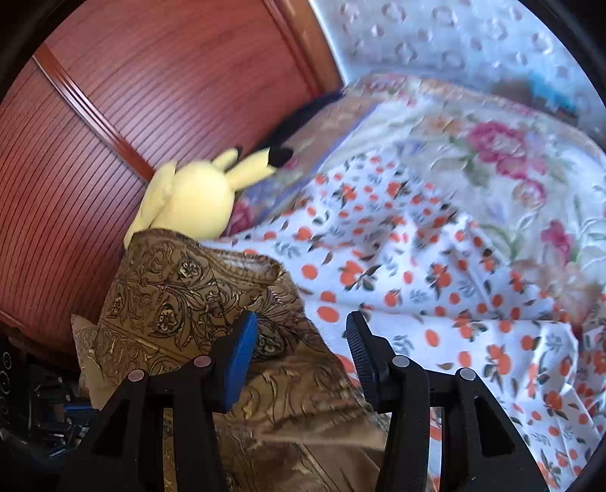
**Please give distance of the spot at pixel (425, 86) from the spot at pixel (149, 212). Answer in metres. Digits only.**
0.914

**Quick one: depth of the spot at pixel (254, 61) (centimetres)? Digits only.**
54.3

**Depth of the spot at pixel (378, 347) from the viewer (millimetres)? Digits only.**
87

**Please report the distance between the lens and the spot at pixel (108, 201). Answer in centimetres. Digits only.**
46.2

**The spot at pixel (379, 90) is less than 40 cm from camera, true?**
No

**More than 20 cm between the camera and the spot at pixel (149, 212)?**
Yes

